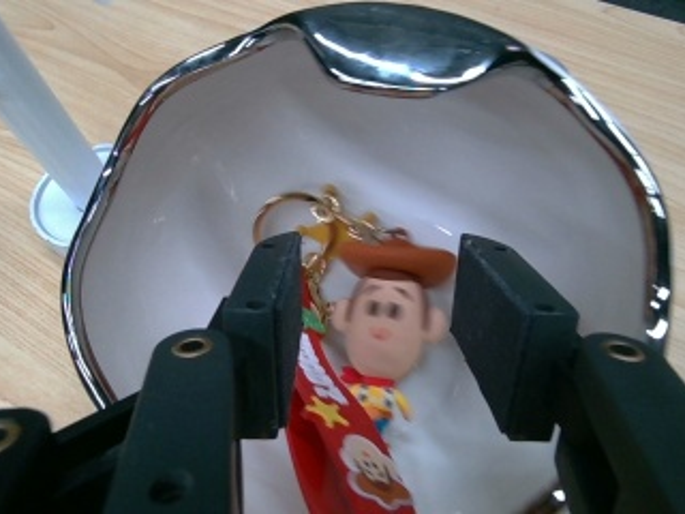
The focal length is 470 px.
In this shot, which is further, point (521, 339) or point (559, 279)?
point (559, 279)

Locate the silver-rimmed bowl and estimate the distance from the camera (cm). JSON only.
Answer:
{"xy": [576, 97], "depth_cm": 9.9}

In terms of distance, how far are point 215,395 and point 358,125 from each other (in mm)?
116

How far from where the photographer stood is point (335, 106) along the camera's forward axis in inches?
5.89

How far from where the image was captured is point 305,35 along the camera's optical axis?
0.317 feet

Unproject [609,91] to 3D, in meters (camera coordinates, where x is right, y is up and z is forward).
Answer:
(0.142, 0.089, 0.247)

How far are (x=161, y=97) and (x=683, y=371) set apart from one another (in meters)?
0.203

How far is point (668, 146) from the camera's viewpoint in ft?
0.748

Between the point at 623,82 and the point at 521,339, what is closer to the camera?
the point at 521,339

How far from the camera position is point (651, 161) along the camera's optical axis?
0.734 ft

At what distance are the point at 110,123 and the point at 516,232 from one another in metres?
0.219

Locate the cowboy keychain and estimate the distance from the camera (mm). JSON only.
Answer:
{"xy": [382, 322], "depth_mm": 142}

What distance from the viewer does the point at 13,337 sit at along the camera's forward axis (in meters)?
0.193

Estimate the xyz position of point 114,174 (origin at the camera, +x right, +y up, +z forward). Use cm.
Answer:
(-5.6, 2.0, 11.4)

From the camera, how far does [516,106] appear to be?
113 millimetres

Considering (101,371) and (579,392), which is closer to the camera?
(579,392)

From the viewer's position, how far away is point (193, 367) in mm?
66

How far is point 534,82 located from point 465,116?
3.2 cm

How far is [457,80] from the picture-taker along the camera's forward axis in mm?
90
